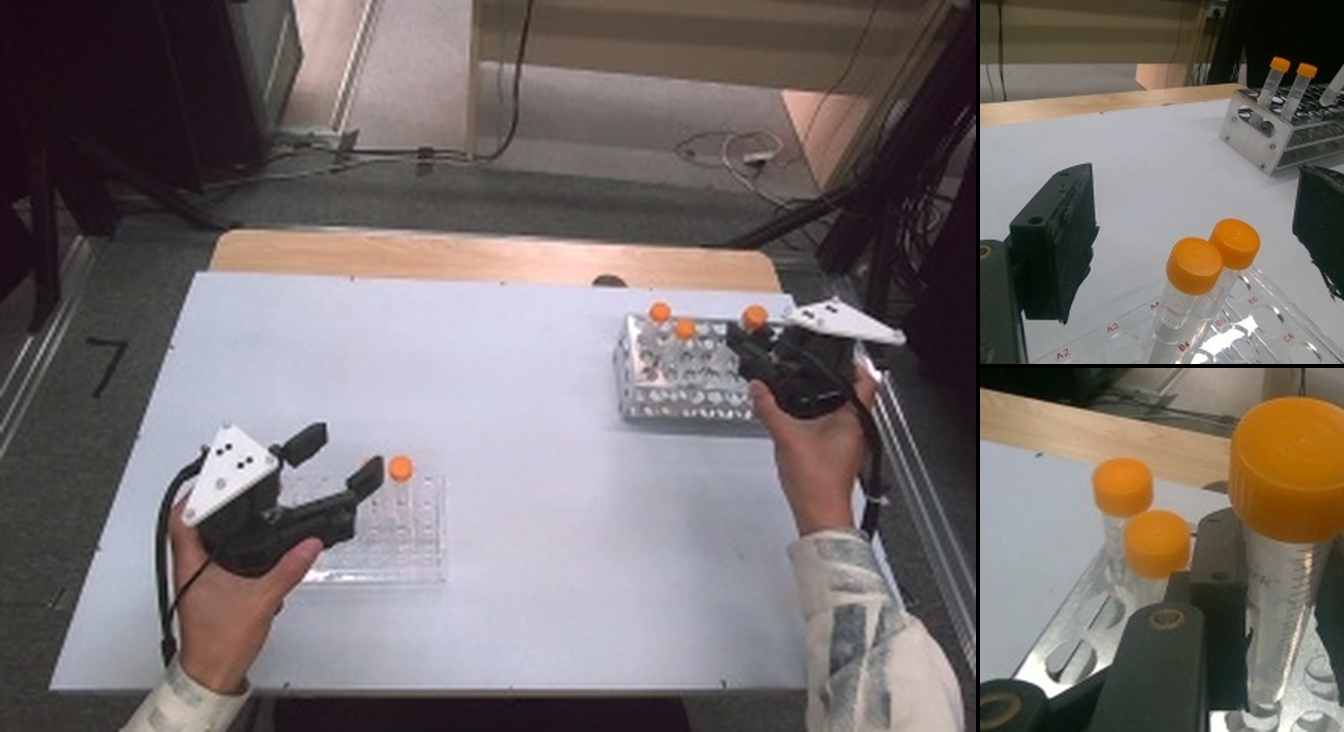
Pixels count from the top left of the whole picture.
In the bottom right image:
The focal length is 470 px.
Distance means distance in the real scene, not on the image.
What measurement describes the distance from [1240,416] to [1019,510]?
146.3 centimetres

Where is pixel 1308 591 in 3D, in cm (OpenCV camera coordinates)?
(2.6, 0.7, 8.0)

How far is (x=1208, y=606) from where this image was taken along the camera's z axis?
78 millimetres

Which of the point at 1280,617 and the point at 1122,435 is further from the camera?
the point at 1122,435

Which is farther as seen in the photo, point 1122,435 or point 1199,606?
point 1122,435

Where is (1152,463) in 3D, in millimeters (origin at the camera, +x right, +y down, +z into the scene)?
(-7, -76, 418)

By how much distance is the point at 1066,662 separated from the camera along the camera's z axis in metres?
0.18

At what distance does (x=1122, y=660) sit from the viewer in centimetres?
6.7

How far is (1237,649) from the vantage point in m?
0.08

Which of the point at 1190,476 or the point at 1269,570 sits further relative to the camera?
the point at 1190,476

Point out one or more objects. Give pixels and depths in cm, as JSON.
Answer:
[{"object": "orange cap", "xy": [1302, 467], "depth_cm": 5.4}]

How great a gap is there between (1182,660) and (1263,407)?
0.117 ft

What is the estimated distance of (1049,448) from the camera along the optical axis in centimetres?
43.8

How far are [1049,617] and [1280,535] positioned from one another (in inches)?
9.58

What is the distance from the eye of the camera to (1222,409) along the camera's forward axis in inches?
67.82

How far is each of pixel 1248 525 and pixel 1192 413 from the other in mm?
1719

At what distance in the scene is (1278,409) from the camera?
0.06 m

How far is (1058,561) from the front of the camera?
31.5 centimetres
